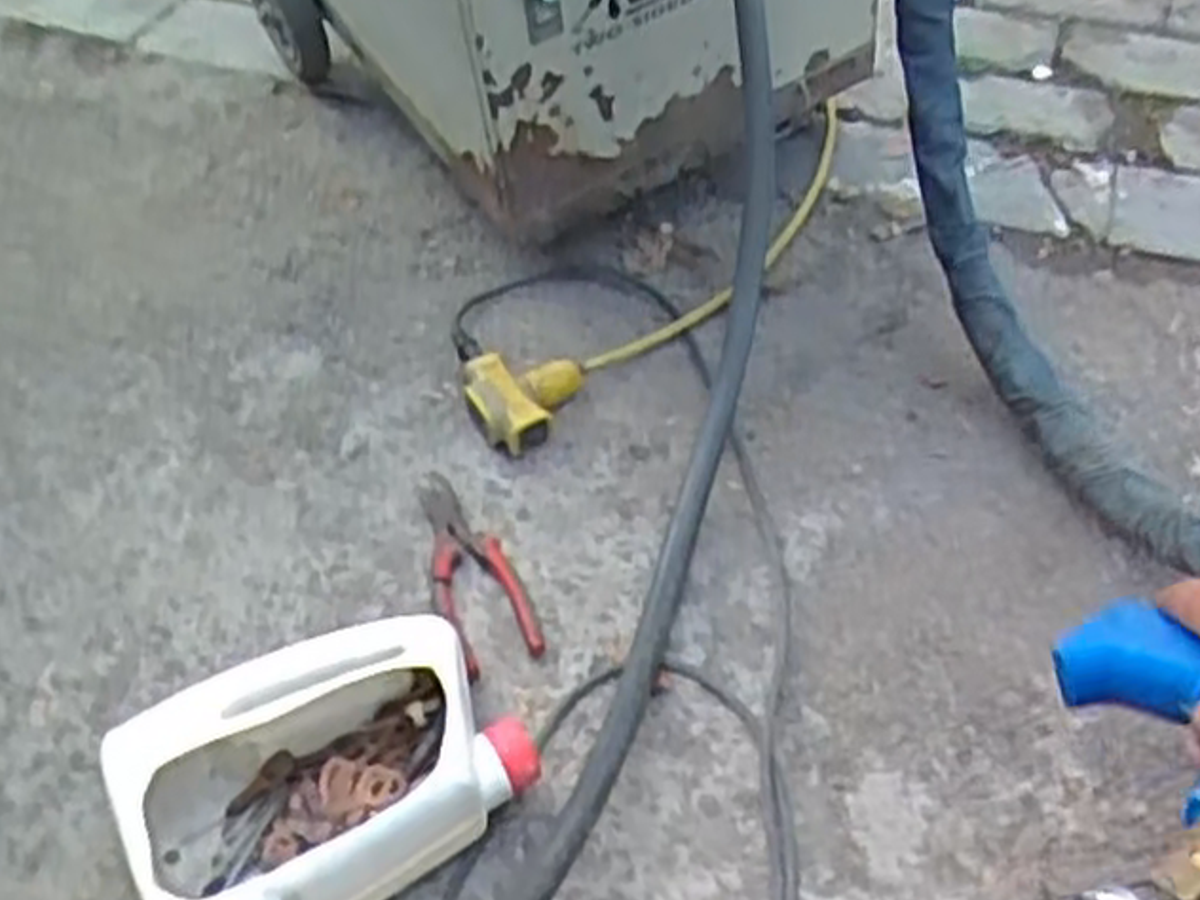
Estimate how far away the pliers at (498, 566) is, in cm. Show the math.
Edge pixels: (440, 475), (533, 659)
True size parallel to the image plane ~ 14.8 cm
Size in the image = sqrt((533 - 440)**2 + (659 - 475)**2) = 206 px
Focal length ~ 1330 px
Depth = focal length * true size / size in the image = 1330 * 14.8 / 206 = 95.6 cm
